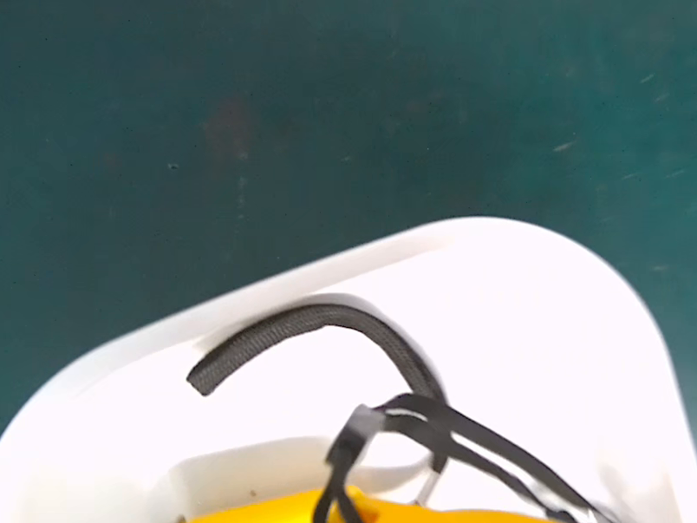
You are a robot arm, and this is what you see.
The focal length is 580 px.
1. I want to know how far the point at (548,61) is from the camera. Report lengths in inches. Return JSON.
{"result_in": 7.3}
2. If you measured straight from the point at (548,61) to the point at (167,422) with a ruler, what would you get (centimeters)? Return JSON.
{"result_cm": 16.4}
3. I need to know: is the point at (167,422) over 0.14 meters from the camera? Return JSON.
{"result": true}
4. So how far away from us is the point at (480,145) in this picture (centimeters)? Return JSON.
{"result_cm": 19.0}
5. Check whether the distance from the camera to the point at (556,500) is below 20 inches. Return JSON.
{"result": true}
